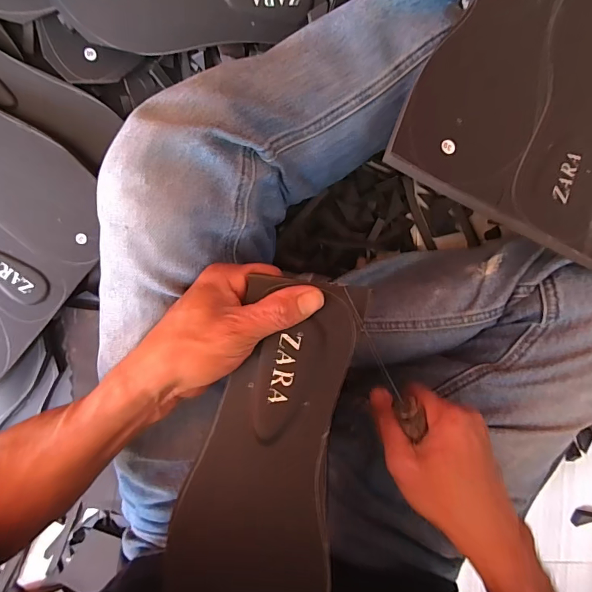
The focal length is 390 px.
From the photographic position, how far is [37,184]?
358 millimetres

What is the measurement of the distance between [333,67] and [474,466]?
11.86 inches

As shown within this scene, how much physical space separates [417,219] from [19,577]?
2.322ft

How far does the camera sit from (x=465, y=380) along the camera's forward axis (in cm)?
37.0

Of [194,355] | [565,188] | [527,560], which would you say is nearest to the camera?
[194,355]

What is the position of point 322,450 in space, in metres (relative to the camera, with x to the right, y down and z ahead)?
(0.015, 0.093, 0.250)

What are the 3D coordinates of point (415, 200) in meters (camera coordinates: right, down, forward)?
(0.130, -0.107, 0.440)

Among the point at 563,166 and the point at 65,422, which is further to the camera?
the point at 563,166

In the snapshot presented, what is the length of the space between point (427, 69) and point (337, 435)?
321 millimetres

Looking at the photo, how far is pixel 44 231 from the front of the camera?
1.228 feet

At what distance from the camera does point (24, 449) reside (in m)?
0.250

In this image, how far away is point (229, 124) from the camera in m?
0.250

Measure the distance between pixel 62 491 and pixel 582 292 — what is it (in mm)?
410

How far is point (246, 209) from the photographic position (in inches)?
10.25

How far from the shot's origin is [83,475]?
0.864 feet

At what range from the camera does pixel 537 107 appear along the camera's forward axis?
316 mm

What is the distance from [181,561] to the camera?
25.4 cm

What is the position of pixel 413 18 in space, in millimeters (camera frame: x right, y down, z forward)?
(97, -232, 320)

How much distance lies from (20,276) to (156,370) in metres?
0.262

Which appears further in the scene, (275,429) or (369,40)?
(369,40)

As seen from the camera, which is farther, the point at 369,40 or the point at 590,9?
the point at 590,9

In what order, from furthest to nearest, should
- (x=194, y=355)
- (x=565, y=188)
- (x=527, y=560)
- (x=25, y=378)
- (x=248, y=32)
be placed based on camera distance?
(x=25, y=378), (x=248, y=32), (x=565, y=188), (x=527, y=560), (x=194, y=355)

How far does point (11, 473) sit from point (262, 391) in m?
0.168
